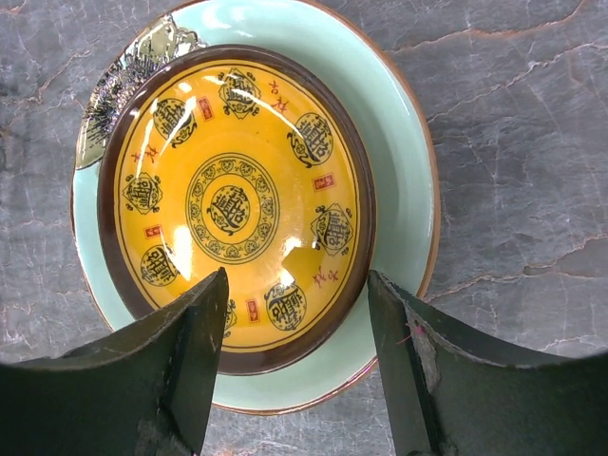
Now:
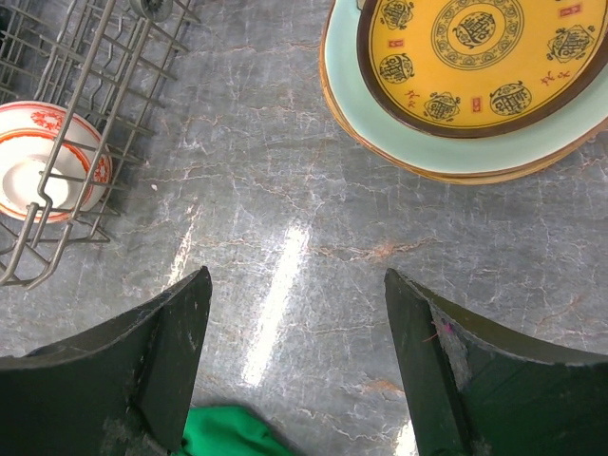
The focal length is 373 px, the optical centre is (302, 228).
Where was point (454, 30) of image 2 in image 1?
[208, 212]
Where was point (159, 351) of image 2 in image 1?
on the gripper
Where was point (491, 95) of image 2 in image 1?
[266, 297]
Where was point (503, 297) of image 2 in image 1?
out of view
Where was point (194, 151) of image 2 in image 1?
[19, 345]
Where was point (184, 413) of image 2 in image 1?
on the gripper
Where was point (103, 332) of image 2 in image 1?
on the gripper
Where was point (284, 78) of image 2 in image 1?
hidden
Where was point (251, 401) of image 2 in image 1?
out of view
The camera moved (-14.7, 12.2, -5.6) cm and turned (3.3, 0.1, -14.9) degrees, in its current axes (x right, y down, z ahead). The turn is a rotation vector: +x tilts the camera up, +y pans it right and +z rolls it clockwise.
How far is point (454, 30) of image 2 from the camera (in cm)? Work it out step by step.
In image 1: (208, 212)
Lens distortion: small
Without the rotation = (208, 212) rotated by (-3.3, -0.1, 14.9) degrees = (212, 210)
Parallax in x = 212 - 454 = -242 px
Pixels from centre = 212 - 302 = -90 px
Depth = (focal length * move right - pixels from centre * move ahead) / parallax = (373 * (-14.7) - (-90) * (-5.6)) / (-242) = (-5483.1 - 504) / (-242) = -5987.1 / (-242) = 24.7 cm
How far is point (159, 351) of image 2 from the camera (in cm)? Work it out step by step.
In image 1: it moves with the camera, so can't triangulate
Depth by eye: about 9.4 cm
